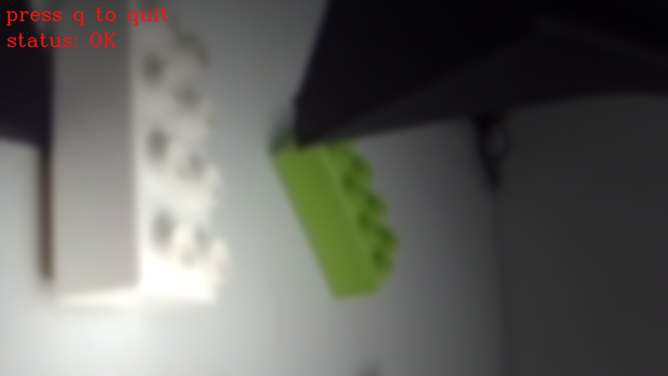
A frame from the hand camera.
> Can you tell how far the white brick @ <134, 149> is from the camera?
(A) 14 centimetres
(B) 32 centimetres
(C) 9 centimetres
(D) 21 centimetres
C
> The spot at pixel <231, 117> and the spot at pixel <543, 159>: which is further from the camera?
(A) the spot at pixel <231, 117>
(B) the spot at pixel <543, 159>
B
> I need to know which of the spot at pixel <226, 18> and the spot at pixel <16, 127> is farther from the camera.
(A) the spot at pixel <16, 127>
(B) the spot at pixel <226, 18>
B
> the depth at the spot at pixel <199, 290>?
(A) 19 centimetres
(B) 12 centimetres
B
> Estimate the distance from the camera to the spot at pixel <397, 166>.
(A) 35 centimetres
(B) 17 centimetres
A
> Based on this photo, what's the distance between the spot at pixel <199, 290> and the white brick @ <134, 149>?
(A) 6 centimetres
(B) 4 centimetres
B
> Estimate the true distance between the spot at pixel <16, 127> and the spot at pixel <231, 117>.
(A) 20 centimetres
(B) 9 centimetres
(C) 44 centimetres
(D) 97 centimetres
B
